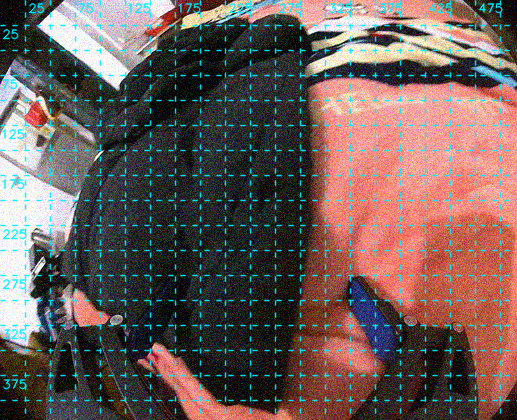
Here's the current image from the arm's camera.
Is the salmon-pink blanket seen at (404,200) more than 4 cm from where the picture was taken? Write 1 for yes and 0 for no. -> 1
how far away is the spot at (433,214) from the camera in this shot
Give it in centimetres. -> 7.4 cm
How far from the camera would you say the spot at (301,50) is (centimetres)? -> 18.0 cm
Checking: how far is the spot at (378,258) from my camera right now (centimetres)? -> 8.4 cm
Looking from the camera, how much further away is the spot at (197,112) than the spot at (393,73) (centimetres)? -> 6.9 cm
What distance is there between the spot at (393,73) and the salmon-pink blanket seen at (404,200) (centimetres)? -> 13.4 cm
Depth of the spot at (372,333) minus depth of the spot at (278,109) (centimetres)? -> -5.4 cm
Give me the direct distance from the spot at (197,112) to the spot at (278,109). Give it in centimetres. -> 10.9 cm
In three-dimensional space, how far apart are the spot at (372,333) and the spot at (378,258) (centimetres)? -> 3.6 cm
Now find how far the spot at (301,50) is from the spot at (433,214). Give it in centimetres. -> 24.0 cm
